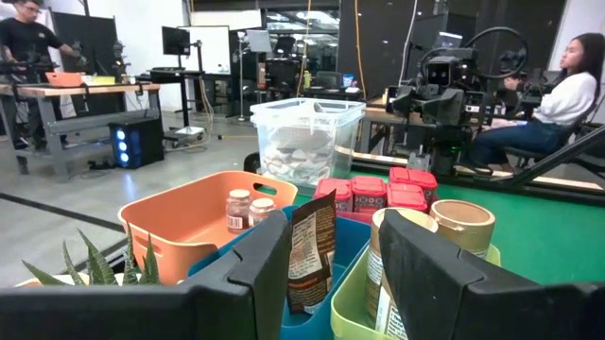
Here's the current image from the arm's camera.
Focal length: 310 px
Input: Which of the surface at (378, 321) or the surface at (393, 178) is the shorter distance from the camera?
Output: Closer: the surface at (378, 321)
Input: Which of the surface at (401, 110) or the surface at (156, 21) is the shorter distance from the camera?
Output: Closer: the surface at (401, 110)
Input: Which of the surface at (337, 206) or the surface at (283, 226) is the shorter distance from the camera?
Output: Closer: the surface at (283, 226)
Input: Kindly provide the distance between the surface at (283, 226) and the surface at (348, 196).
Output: Approximately 33.8cm.
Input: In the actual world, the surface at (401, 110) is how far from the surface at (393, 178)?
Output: It comes to 18.1cm.
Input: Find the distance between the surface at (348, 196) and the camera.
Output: The camera is 42.1cm from the surface at (348, 196).
